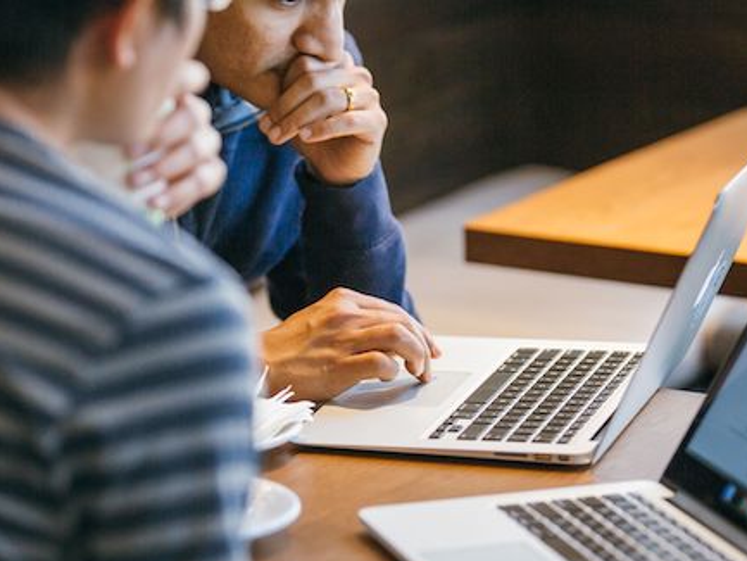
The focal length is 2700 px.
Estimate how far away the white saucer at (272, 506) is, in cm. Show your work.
Edges: (258, 477), (258, 540)
Actual span ≈ 4.4 cm
Span in the image = 540 - 477 = 63 px
Depth = focal length × actual span / span in the image = 2700 × 4.4 / 63 = 188.6 cm
